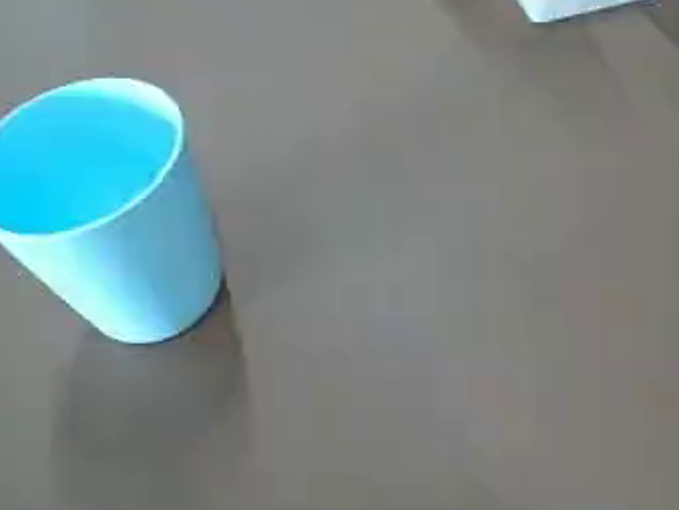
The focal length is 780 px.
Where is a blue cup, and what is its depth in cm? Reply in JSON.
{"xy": [79, 181], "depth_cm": 30.9}
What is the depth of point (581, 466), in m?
0.263
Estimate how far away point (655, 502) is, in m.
0.252
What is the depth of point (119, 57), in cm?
43.4
